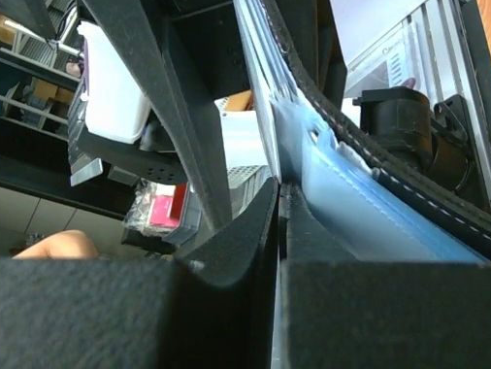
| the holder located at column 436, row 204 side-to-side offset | right: 3.9 centimeters |
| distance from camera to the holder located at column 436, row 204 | 10.1 centimeters |
